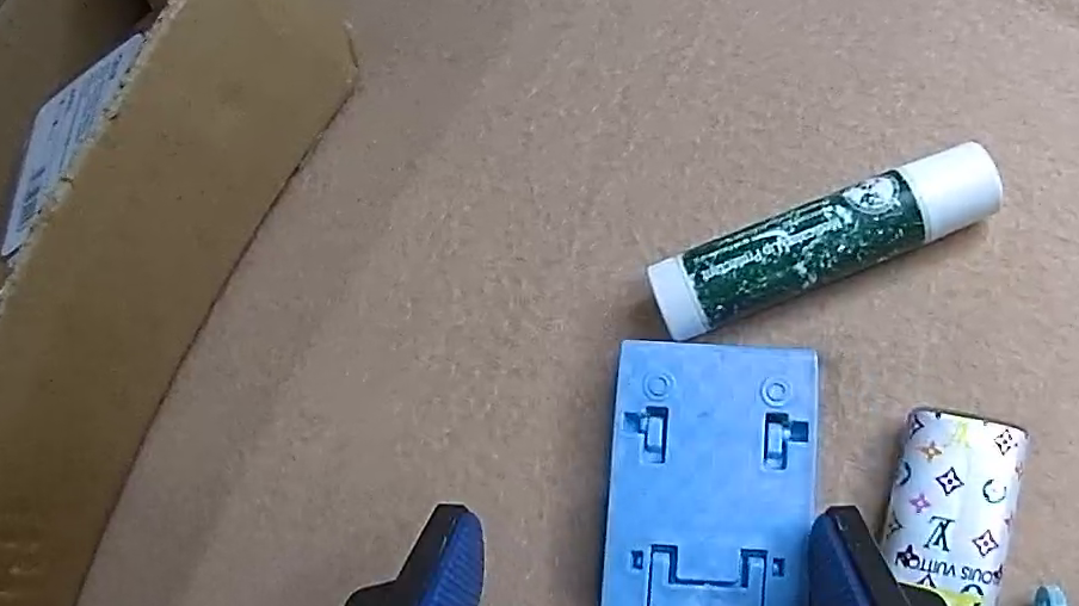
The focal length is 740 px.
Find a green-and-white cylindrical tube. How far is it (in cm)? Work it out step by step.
Position in the image: (824, 239)
Endpoints: (812, 200), (844, 280)
Size in the image = √((844 - 812)² + (280 - 200)²) = 86 px
Actual size ≈ 1.6 cm
Depth = focal length × actual size / size in the image = 740 × 1.6 / 86 = 13.8 cm
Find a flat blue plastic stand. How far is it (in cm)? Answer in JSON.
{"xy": [707, 564], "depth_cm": 12.1}
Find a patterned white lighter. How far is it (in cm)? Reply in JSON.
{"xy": [956, 519], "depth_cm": 11.1}
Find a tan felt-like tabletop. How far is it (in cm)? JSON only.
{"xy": [1056, 41], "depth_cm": 15.0}
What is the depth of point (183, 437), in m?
0.169
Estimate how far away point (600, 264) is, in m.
0.157
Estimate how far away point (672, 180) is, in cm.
16.0
